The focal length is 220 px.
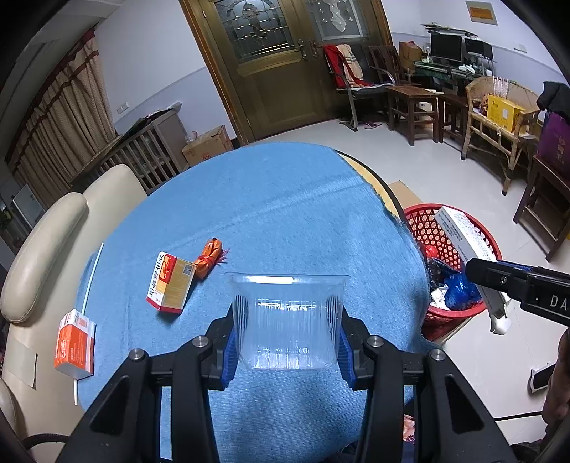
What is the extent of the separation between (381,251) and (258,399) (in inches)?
9.56

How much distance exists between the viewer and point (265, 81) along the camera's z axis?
6.619 ft

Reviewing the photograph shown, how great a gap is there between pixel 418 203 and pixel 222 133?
2201 mm

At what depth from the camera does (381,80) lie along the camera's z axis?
72.42 inches

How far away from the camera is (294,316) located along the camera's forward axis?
0.280ft

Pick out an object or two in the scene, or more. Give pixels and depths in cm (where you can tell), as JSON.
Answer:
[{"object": "white straw", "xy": [91, 274]}, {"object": "clear plastic tub", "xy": [289, 317]}, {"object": "stool", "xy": [413, 103]}, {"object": "orange wrapper", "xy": [209, 253], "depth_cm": 33.8}, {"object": "basket", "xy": [424, 217], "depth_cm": 38.2}, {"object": "yellow-red carton", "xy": [170, 283], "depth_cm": 27.9}]

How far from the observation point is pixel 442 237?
38.8 centimetres

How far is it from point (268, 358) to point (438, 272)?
411mm

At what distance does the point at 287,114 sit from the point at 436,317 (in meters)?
2.736

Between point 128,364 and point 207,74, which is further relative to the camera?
point 207,74

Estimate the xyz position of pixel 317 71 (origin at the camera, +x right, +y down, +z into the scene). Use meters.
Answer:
(0.393, -2.047, 1.959)

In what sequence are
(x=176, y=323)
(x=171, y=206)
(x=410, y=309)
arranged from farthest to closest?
(x=171, y=206), (x=176, y=323), (x=410, y=309)

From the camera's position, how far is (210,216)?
460mm

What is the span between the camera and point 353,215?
338 millimetres

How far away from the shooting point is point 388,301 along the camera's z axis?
0.758ft

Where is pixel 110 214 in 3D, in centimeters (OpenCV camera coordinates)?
(-71.1, -12.3, 68.3)

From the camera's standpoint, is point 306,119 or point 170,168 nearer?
point 170,168

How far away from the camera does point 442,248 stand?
399 millimetres
